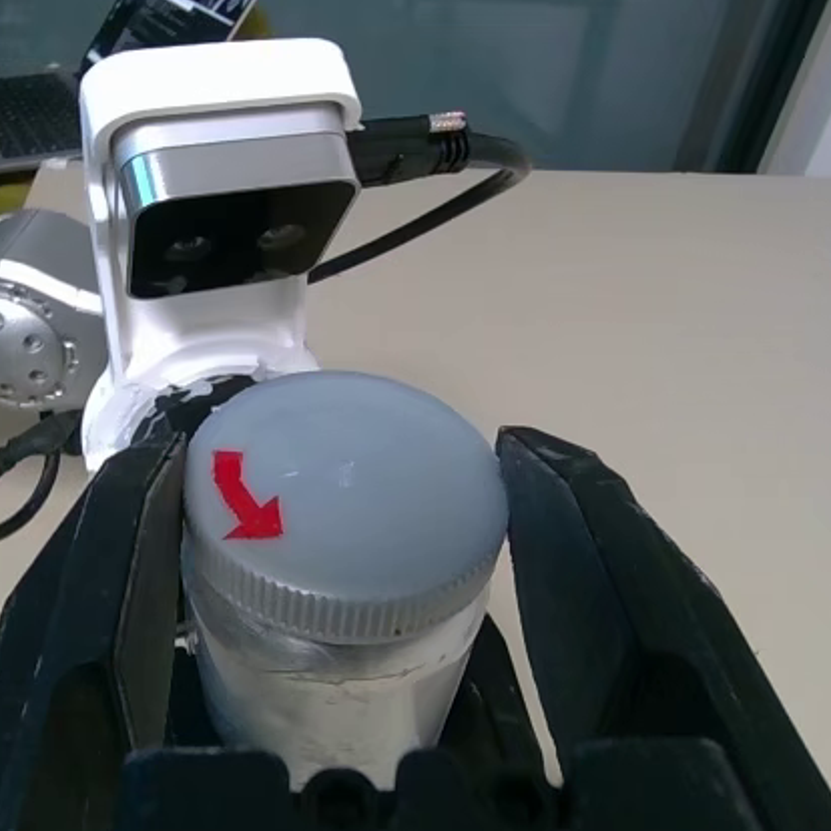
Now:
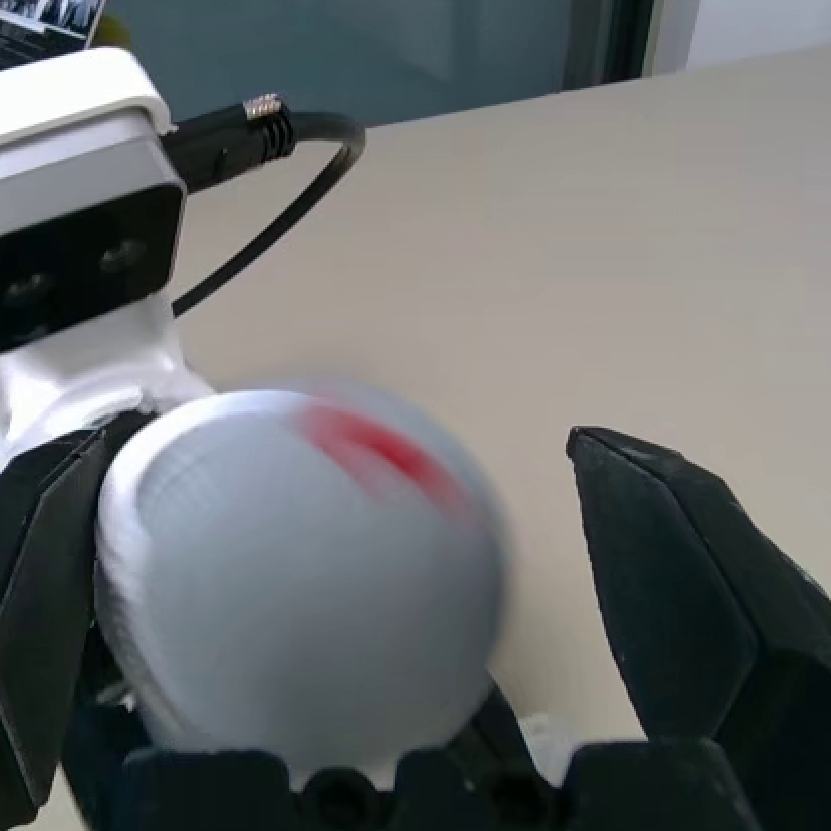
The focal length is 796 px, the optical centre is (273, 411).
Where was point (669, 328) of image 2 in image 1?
[753, 422]
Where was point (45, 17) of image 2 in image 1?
out of view
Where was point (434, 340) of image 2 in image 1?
[516, 384]
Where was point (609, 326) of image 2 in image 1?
[693, 407]
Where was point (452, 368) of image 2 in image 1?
[530, 415]
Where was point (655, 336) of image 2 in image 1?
[738, 427]
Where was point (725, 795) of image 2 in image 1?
on the gripper
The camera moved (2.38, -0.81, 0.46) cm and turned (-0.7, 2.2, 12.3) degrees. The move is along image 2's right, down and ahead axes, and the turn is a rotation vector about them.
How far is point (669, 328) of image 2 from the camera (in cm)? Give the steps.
Same point in image 1: (753, 422)
Lens distortion: too large to triangulate
Depth by eye: about 45.2 cm
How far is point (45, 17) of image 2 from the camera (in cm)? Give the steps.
Same point in image 1: out of view, so can't triangulate
Depth by eye: about 65.8 cm
